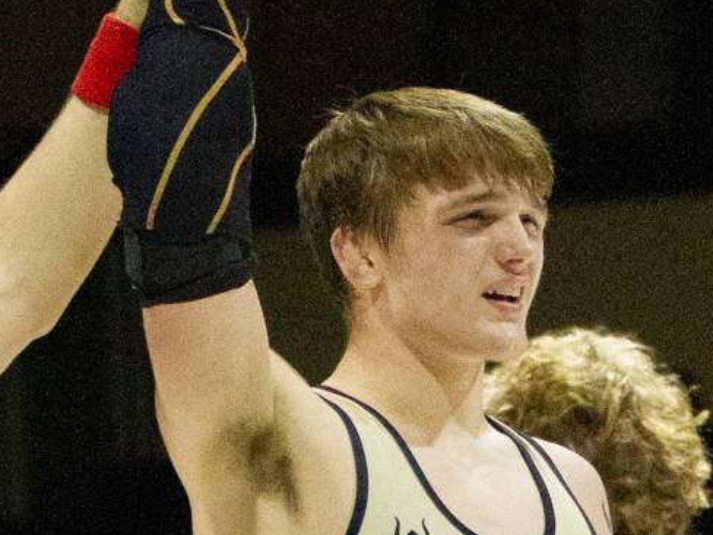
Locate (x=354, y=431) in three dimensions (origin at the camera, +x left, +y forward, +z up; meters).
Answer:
(0.00, 4.33, -0.14)

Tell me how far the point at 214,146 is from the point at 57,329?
808 centimetres

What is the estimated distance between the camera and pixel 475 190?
4.44 metres

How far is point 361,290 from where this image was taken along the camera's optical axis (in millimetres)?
4548

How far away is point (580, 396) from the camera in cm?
582

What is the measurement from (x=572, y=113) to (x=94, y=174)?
6.55 m

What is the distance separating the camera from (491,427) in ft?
15.4

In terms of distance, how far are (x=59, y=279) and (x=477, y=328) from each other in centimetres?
68

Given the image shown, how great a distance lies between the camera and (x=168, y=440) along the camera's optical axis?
167 inches

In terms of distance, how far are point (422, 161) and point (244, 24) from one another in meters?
0.27

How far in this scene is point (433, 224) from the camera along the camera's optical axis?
443 cm

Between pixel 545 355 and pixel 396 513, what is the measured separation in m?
1.64

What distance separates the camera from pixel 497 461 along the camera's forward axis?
4567mm

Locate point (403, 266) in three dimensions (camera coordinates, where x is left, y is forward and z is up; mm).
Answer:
(-41, 4446, 1)

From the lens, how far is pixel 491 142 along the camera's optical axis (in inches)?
176

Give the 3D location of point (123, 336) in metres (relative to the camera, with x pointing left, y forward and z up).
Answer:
(0.55, 11.97, -0.16)

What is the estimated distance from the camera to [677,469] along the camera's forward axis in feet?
19.2

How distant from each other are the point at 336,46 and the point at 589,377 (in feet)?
20.2
